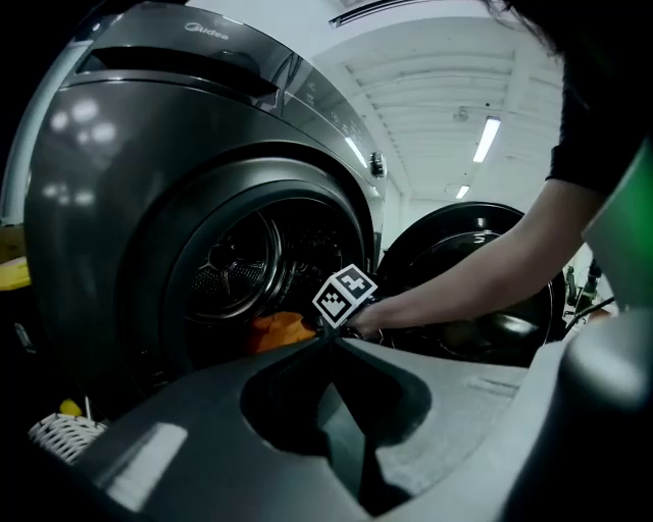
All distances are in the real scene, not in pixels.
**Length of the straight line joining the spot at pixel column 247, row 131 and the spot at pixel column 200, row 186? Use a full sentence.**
The actual distance between the spot at pixel column 247, row 131 and the spot at pixel column 200, row 186 is close to 0.059 m.

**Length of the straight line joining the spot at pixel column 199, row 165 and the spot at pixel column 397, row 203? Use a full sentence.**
The actual distance between the spot at pixel column 199, row 165 and the spot at pixel column 397, row 203 is close to 4.933 m.

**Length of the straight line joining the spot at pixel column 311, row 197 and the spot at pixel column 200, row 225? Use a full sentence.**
The actual distance between the spot at pixel column 311, row 197 and the spot at pixel column 200, row 225 is close to 0.124 m.

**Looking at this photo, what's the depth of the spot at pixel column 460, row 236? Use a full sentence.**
Judging by eye, the spot at pixel column 460, row 236 is 0.248 m from the camera.

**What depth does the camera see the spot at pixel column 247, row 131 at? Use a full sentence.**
The depth of the spot at pixel column 247, row 131 is 0.092 m.

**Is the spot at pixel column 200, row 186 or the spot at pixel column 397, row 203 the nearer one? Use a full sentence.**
Between the spot at pixel column 200, row 186 and the spot at pixel column 397, row 203, the one closer to the camera is the spot at pixel column 200, row 186.

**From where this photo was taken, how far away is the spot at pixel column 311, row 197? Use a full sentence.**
The z-distance from the camera to the spot at pixel column 311, row 197 is 0.177 m.

